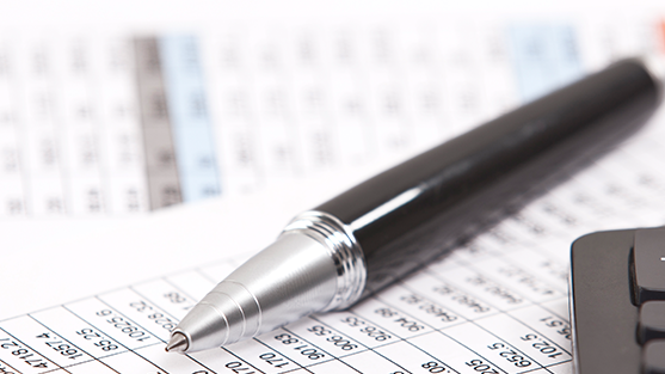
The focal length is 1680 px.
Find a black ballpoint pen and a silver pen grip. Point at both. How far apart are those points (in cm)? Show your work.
Black ballpoint pen: at (422, 209), depth ≈ 26.2 cm
Silver pen grip: at (279, 284), depth ≈ 24.4 cm
Offset across the image ≈ 2.4 cm
Depth offset = 26.2 - 24.4 = 1.8 cm
Straight-line distance = sqrt(offset across the image^2 + depth offset^2) = sqrt(2.4^2 + 1.8^2) = 3.0 cm
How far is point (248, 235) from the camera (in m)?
0.273
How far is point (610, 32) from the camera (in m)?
0.340
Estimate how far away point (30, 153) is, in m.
0.296
